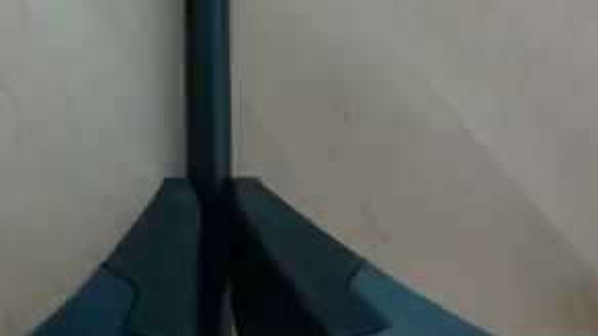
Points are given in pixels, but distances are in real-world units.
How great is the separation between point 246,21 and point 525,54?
0.039m

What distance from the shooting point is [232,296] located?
0.319 ft

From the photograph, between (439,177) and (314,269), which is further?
(439,177)

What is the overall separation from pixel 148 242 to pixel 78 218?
0.80 inches

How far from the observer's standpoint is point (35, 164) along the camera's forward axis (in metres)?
0.093

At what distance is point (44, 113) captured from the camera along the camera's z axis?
93 millimetres

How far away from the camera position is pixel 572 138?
0.330ft

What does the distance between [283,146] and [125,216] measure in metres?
0.025

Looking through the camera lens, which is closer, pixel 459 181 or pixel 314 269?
pixel 314 269

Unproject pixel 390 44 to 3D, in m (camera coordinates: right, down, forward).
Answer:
(0.012, -0.018, 0.098)

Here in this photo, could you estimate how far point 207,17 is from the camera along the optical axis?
93mm

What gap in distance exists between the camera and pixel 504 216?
10.0cm

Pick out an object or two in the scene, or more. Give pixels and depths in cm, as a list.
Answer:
- makeup brush (207, 23): 9.3 cm

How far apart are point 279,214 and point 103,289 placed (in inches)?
1.17

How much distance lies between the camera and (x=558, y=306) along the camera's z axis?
101 mm

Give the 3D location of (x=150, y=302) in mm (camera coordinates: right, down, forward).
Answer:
(-15, 13, 66)

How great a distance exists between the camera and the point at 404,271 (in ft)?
0.323
